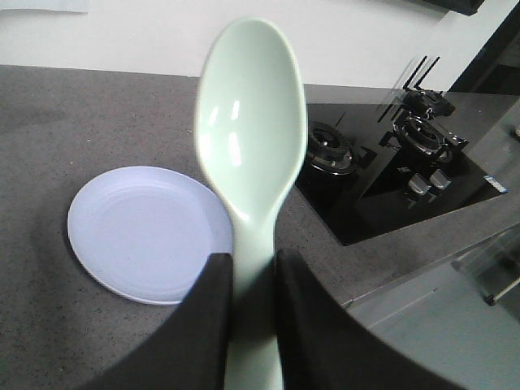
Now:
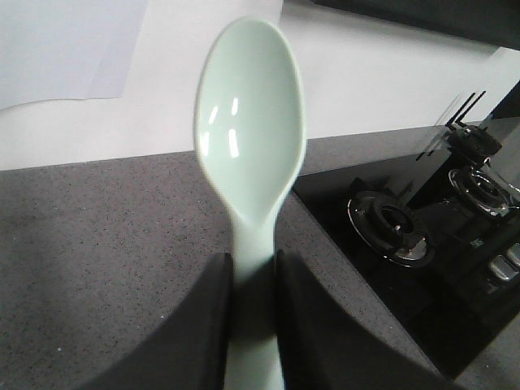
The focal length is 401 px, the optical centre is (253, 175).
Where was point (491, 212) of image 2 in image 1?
[427, 151]
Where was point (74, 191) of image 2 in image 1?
[48, 84]
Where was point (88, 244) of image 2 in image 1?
[54, 117]
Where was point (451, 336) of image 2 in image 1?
[356, 221]
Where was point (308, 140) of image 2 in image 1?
hidden
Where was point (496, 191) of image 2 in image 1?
[434, 135]
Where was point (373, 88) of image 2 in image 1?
[321, 39]
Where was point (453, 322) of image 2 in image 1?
[362, 213]
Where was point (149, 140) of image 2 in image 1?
[114, 57]
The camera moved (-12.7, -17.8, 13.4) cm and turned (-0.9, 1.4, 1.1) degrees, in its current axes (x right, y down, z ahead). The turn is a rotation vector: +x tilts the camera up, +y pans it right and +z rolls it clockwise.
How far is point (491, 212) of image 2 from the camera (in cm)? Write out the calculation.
Match in image 1: (427, 151)
Lens distortion: small
With the camera's turn undone = (427, 151) rotated by (0.9, -1.4, -1.1) degrees = (415, 142)
Shift in x = 415 − 491 = -76 px
Pixels from centre = 415 − 253 = 162 px
Depth = (focal length × move right − pixels from centre × move ahead) ÷ shift = (401 × (-12.7) − 162 × 13.4) ÷ (-76) = (-5092.7 − 2170.8) ÷ (-76) = -7263.5 ÷ (-76) = 95.6 cm
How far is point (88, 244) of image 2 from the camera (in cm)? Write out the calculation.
Match in image 1: (54, 117)
Lens distortion: small
With the camera's turn undone = (54, 117) rotated by (0.9, -1.4, -1.1) degrees = (40, 114)
Shift in y = 114 − 244 = -130 px
Pixels from centre = 114 − 175 = -61 px
Depth = (focal length × move down − pixels from centre × move ahead) ÷ shift = (401 × (-17.8) − (-61) × 13.4) ÷ (-130) = (-7137.8 − (-817.4)) ÷ (-130) = -6320.4 ÷ (-130) = 48.6 cm
